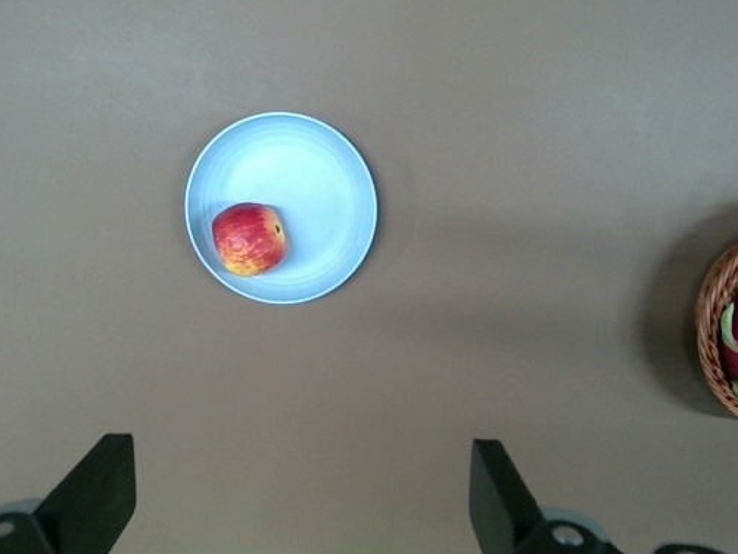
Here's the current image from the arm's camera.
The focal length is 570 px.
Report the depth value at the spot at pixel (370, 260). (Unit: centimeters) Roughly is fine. 63 cm
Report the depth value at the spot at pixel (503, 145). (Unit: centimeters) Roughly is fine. 61 cm
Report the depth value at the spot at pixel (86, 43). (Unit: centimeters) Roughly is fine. 57 cm
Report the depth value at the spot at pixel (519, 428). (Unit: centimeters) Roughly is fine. 68 cm
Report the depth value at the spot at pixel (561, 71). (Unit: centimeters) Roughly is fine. 59 cm
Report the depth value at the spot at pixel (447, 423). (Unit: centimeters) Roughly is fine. 68 cm
